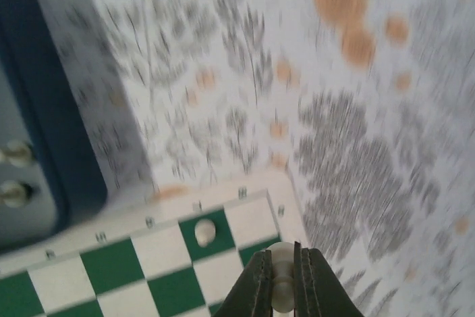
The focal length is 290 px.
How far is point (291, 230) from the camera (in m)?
0.243
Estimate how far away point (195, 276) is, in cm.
23.2
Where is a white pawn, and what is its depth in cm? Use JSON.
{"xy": [204, 226], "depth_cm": 22.6}
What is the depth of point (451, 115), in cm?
26.3
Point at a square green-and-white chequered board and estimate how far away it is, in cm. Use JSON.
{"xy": [124, 270], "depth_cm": 22.2}
